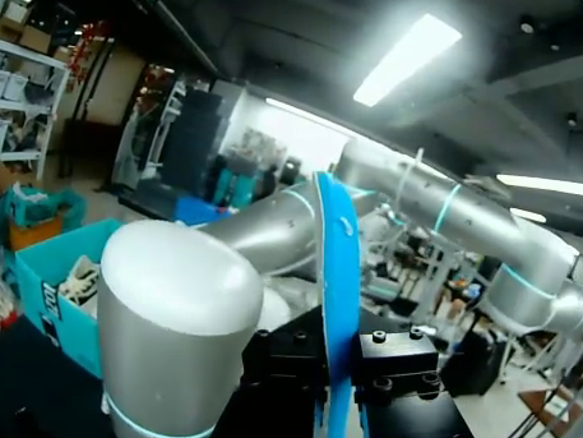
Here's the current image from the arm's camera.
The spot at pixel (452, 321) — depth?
Looks like 2.293 m.

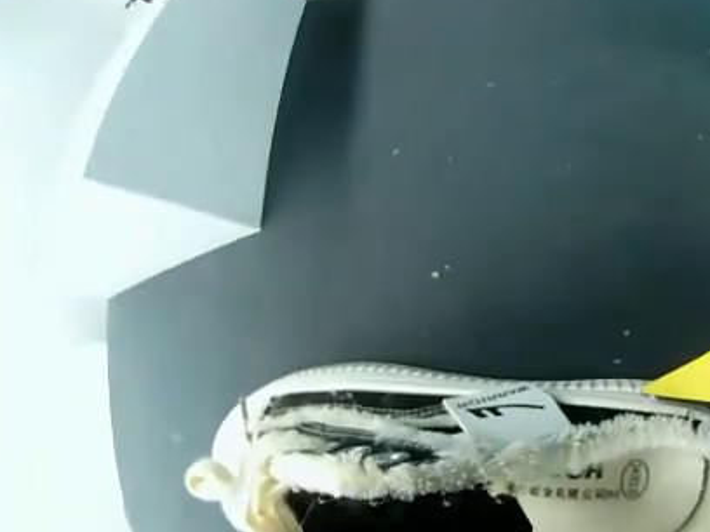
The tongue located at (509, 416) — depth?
Looks like 0.099 m.

